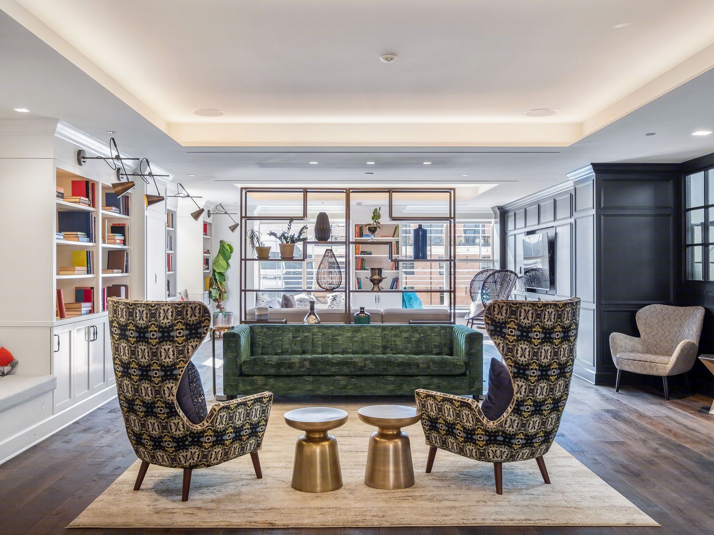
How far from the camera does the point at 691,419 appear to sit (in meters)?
4.73

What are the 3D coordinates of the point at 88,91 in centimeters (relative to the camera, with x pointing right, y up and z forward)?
(-177, 116, 355)

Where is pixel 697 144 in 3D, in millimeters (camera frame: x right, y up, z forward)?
(3157, 1137, 5078)

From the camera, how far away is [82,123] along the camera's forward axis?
430 cm

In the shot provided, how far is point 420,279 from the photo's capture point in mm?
11280

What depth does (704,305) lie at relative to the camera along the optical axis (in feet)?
18.5

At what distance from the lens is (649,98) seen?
3.96m

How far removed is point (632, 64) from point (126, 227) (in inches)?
198

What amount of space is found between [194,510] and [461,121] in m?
4.10

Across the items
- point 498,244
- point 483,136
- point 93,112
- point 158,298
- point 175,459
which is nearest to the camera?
point 175,459

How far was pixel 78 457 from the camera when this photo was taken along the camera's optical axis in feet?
12.1

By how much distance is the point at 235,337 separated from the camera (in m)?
4.98

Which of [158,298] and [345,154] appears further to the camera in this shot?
[158,298]

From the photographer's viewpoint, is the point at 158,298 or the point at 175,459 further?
the point at 158,298

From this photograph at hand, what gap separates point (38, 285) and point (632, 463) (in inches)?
179

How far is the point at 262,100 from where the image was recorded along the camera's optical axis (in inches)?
180

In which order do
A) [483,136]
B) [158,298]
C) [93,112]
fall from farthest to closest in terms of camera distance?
[158,298]
[483,136]
[93,112]

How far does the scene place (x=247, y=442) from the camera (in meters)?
3.06

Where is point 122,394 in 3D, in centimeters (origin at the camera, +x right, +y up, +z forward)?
(-127, -69, 293)

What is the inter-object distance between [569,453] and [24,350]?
13.7ft

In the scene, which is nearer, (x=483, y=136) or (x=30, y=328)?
(x=30, y=328)

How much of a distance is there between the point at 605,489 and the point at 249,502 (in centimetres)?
202

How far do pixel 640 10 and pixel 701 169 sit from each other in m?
3.47
